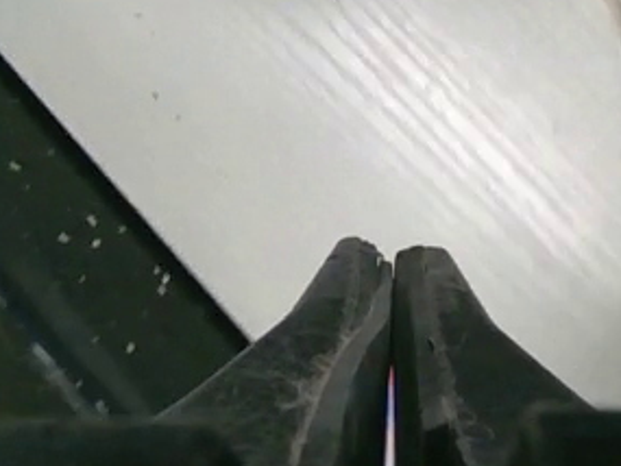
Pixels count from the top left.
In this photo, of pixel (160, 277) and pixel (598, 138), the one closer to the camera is pixel (598, 138).
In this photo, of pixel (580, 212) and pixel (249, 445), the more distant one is pixel (580, 212).
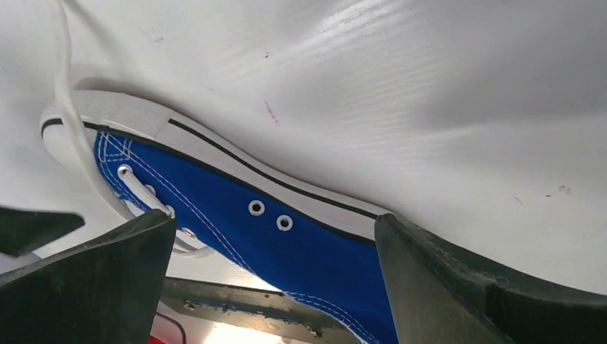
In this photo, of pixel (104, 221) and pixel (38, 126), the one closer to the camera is pixel (38, 126).
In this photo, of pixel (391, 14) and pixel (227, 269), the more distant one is pixel (227, 269).
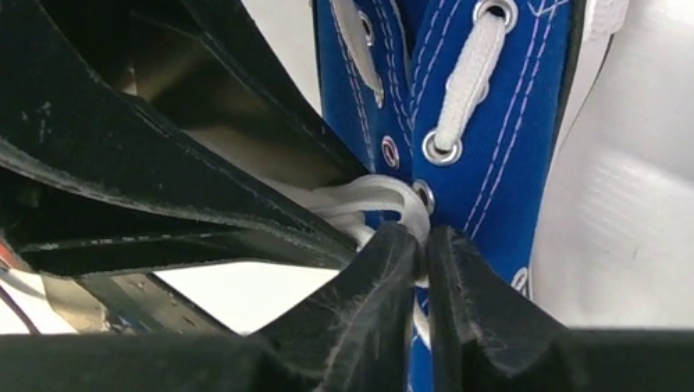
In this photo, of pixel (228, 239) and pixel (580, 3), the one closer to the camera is pixel (580, 3).
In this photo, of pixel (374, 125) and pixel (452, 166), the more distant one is pixel (374, 125).
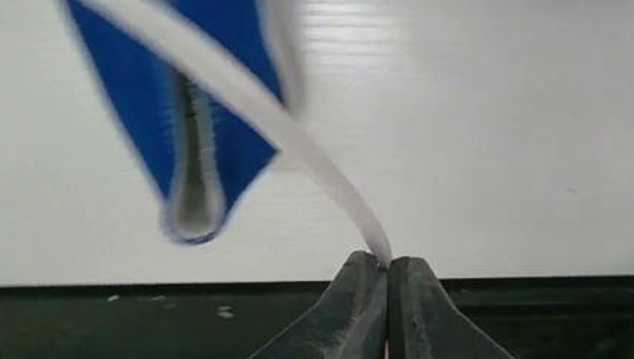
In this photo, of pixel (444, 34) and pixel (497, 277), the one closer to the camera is pixel (444, 34).
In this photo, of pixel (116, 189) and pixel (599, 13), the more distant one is pixel (116, 189).
